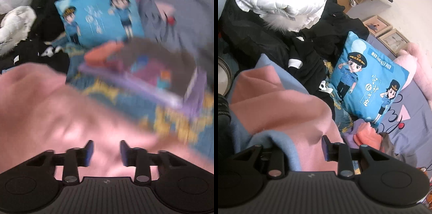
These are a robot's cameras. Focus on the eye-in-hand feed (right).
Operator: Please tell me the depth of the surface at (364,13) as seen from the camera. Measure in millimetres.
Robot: 916 millimetres
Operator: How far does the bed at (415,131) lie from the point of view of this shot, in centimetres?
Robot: 62.5 centimetres
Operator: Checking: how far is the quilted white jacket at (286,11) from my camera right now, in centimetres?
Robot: 27.8 centimetres
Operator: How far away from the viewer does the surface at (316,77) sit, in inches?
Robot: 15.0 inches
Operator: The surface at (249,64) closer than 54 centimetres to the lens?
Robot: yep
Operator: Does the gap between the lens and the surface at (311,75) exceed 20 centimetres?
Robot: yep
